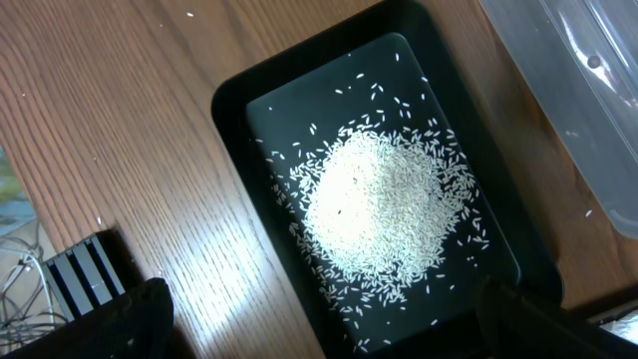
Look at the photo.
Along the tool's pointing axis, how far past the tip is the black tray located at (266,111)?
21.4 cm.
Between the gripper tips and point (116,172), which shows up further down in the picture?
The gripper tips.
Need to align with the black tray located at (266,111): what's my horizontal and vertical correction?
Left 4.9 cm / up 0.1 cm.
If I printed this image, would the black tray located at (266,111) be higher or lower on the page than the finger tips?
Higher.
